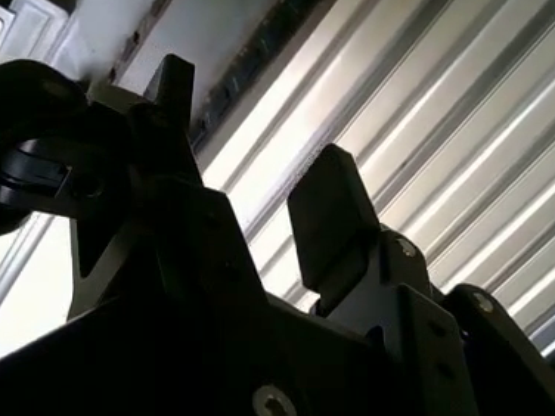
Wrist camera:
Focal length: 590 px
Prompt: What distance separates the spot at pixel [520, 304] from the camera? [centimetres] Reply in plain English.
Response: The scene depth at the spot at pixel [520, 304] is 29.9 cm.

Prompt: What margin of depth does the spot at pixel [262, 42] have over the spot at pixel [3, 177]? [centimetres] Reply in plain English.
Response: Along the optical axis, the spot at pixel [262, 42] is offset behind the spot at pixel [3, 177] by 9.3 cm.

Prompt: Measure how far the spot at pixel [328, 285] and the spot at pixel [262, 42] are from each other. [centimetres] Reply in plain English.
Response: The Euclidean distance from the spot at pixel [328, 285] to the spot at pixel [262, 42] measures 9.2 cm.

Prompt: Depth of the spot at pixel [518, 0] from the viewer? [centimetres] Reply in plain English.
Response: Along the camera's viewing axis, the spot at pixel [518, 0] is 20.9 cm out.

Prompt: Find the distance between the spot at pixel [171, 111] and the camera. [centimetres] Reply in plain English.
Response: In this image, the depth of the spot at pixel [171, 111] is roughly 12.3 cm.

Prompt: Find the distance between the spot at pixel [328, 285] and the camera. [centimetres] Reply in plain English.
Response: From the look of it, the spot at pixel [328, 285] is 13.1 cm from the camera.

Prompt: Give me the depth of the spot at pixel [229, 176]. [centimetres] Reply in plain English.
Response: Looking through the camera, the spot at pixel [229, 176] is about 23.4 cm away.

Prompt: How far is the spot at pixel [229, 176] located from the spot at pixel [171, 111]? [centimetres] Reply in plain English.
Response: The segment joining the spot at pixel [229, 176] and the spot at pixel [171, 111] has a length of 11.2 cm.

